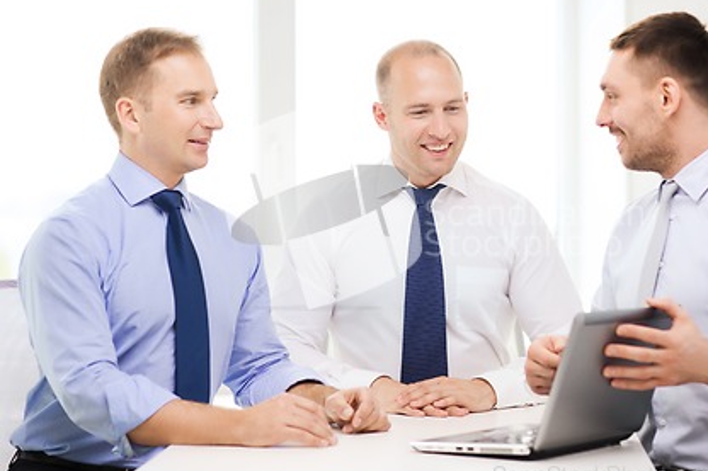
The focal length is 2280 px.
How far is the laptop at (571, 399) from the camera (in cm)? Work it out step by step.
Opposite edges: (413, 448), (669, 316)
Actual size ≈ 36.2 cm
Size in the image = √((669 − 413)² + (448 − 316)²) = 288 px
Depth = focal length × actual size ÷ size in the image = 2280 × 36.2 ÷ 288 = 286.6 cm
